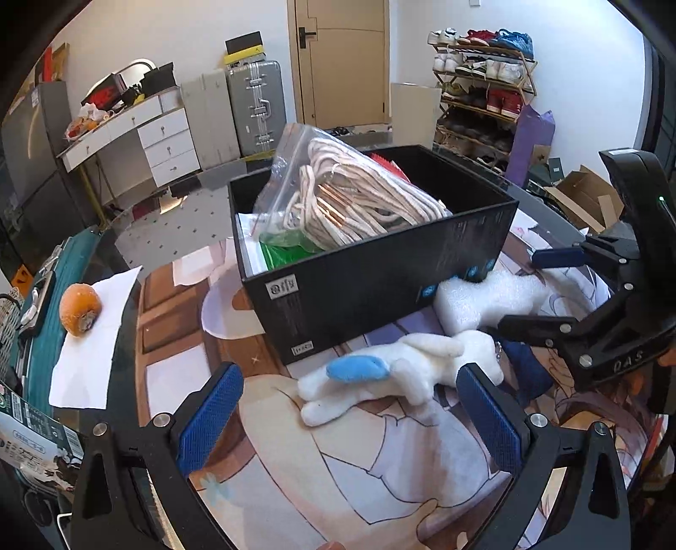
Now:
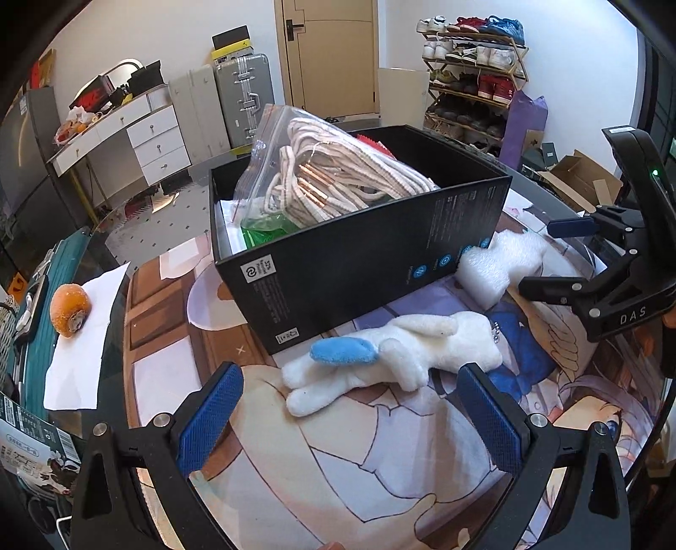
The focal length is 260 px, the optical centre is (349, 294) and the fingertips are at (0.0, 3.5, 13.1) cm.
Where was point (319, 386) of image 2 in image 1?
[332, 399]
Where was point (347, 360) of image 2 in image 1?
[361, 378]
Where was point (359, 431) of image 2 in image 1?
[367, 439]
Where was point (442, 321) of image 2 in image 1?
[449, 344]
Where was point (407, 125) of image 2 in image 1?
[419, 145]
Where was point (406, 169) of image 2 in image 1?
[419, 193]
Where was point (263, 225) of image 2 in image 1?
[281, 241]
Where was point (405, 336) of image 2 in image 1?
[414, 354]
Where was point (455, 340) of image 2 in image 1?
[461, 360]
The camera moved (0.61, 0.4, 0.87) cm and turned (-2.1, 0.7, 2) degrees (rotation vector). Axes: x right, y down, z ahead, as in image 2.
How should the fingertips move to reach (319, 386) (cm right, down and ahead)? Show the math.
In image 1: (332, 399)
Lens distortion: too large to triangulate
Estimated depth ≈ 12.2 cm
Right of the camera ≈ -1.5 cm
Down from the camera ≈ 4.5 cm
Offset = (right, down, depth) − fingertips = (-1.5, 4.5, 12.2) − (0.0, 3.5, 13.1) = (-1.5, 1.0, -0.9) cm
Between the fingers? yes
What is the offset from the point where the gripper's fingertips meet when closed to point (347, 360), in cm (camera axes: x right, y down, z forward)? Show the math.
In image 1: (361, 378)
Lens distortion: small
With the camera's turn undone = (361, 378) rotated by (2.1, -0.7, -2) degrees = (360, 367)
Shift in x = 360 − 347 = 13 px
Pixels from centre = 360 − 349 = 11 px
Depth = (focal length × move right − pixels from centre × move ahead) ÷ shift = (260 × 0.61 − 11 × 0.87) ÷ 13 = (158.6 − 9.57) ÷ 13 = 149.03 ÷ 13 = 11.5 cm
Right of the camera = (x − centre x) × depth ÷ focal length = (347 − 349) × 11.5 ÷ 260 = -0.1 cm
Down from the camera = (y − centre y) × depth ÷ focal length = (360 − 294) × 11.5 ÷ 260 = 2.9 cm
Offset = (right, down, depth) − fingertips = (-0.1, 2.9, 11.5) − (0.0, 3.5, 13.1) = (-0.1, -0.6, -1.6) cm
Between the fingers? yes
